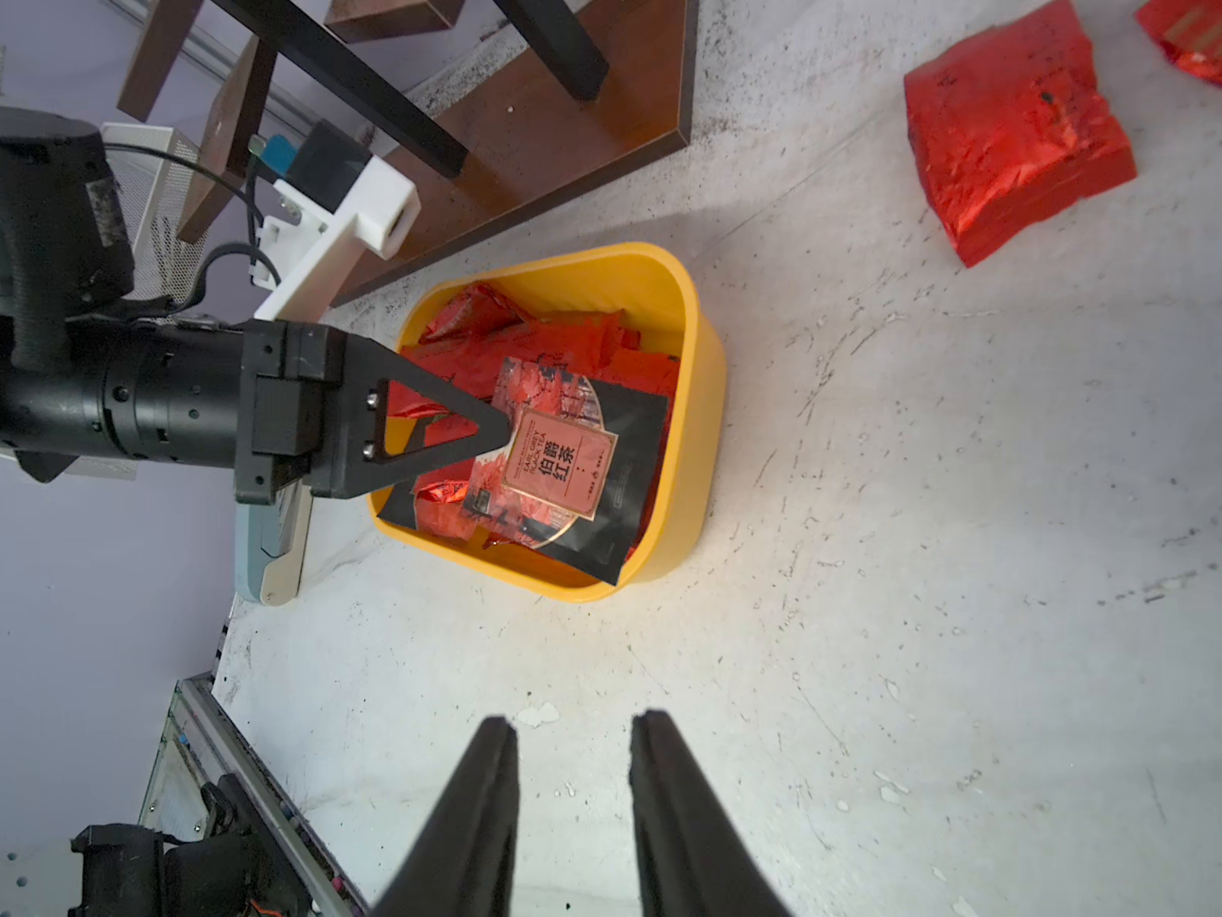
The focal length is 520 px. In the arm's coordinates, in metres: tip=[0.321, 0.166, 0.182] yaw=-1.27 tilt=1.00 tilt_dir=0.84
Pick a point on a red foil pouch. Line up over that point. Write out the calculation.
Red foil pouch: at (1018, 141)
Going straight down, the gripper lands at: (821, 689)
Offset right in the image ≈ 0.105 m
Offset up in the image ≈ 0.182 m
Image right, in the arm's axes = (cos(yaw), sin(yaw)) = (cos(-1.27), sin(-1.27)) = (0.296, -0.955)
Image up, in the arm's axes = (-sin(yaw), cos(yaw)) = (0.955, 0.296)
Move = offset right × image right + offset up × image up = 0.105 × (0.296, -0.955) + 0.182 × (0.955, 0.296) = (0.205, -0.046) m
Goal = tip + move = (0.321, 0.166) + (0.205, -0.046) = (0.526, 0.120) m
Length of the move = √(0.205² + (-0.046)²) = 0.210 m
Lined up to begin with (within 0.02 m)? 0.210 ≥ 0.02, so no
